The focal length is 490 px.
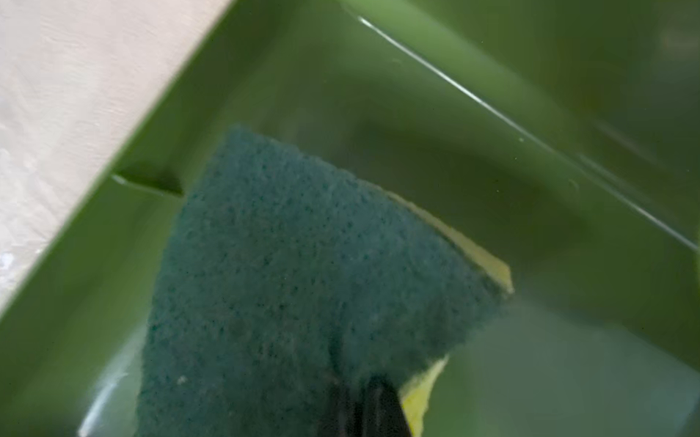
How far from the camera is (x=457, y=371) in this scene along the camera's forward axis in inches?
6.11

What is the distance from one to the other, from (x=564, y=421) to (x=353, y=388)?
8.6cm

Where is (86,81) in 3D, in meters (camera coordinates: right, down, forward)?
(-0.092, -0.045, 0.171)

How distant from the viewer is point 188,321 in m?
0.126

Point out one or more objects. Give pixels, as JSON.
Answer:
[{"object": "sponge", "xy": [275, 311]}]

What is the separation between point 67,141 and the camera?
0.169 metres

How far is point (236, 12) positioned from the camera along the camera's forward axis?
0.121 metres

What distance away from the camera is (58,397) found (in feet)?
0.504

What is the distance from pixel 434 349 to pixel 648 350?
0.085 meters

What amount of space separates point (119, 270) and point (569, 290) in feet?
0.441

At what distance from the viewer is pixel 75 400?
0.157 metres

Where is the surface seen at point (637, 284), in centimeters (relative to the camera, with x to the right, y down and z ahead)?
(8.9, 1.8, 15.4)

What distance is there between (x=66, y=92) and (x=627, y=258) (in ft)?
0.634

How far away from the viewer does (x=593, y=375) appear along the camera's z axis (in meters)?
0.154

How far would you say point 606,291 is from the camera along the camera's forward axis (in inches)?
6.09
